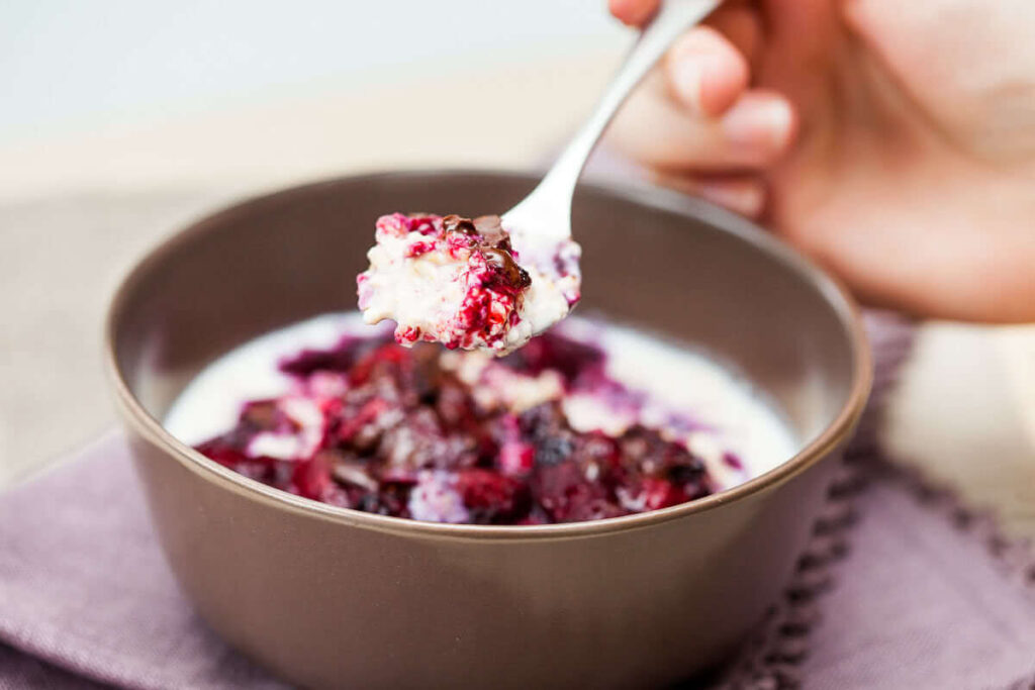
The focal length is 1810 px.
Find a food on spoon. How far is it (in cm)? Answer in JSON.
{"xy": [464, 284], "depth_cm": 34.3}
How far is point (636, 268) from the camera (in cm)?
45.5
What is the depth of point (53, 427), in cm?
44.7
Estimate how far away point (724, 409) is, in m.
0.43
